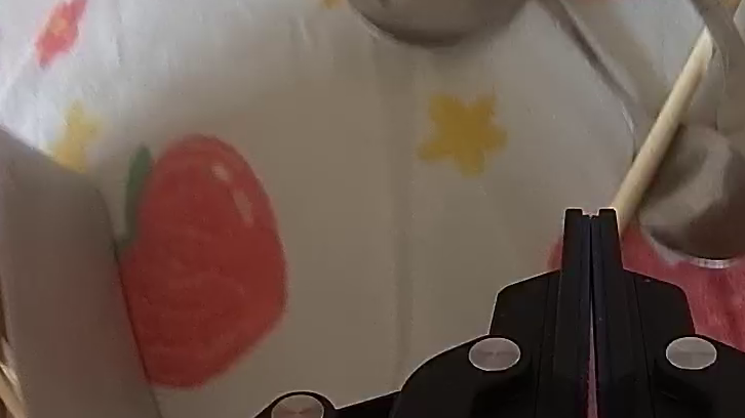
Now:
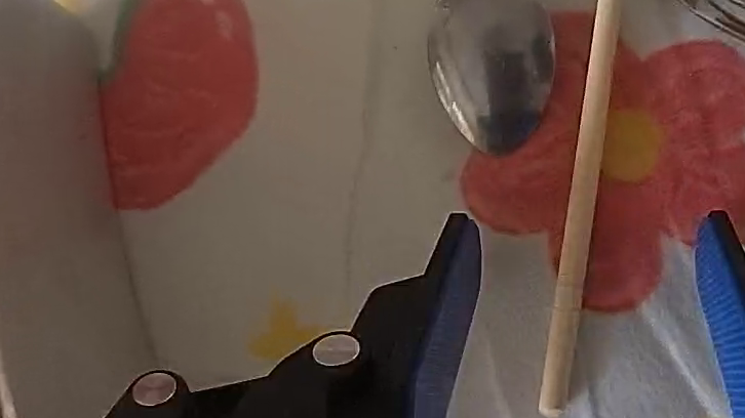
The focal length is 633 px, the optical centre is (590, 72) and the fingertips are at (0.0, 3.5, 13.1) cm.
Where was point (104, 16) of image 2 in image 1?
[112, 177]
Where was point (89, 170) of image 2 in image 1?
[119, 348]
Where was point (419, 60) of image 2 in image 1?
[448, 265]
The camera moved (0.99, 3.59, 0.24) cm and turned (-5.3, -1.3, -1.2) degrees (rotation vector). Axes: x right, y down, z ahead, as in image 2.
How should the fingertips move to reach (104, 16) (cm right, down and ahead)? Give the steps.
In image 1: (112, 177)
Lens distortion: too large to triangulate
Estimated depth ≈ 17.1 cm
Right of the camera ≈ -16.9 cm
Down from the camera ≈ -1.9 cm
From the fingertips = (right, down, depth) − fingertips = (-16.9, -1.9, 17.1) − (0.0, 3.5, 13.1) = (-16.9, -5.4, 4.0) cm
Between the fingers? no
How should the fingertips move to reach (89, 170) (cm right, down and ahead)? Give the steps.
In image 1: (119, 348)
Lens distortion: too large to triangulate
Estimated depth ≈ 13.7 cm
Right of the camera ≈ -14.3 cm
Down from the camera ≈ 2.8 cm
From the fingertips = (right, down, depth) − fingertips = (-14.3, 2.8, 13.7) − (0.0, 3.5, 13.1) = (-14.3, -0.7, 0.6) cm
Between the fingers? no
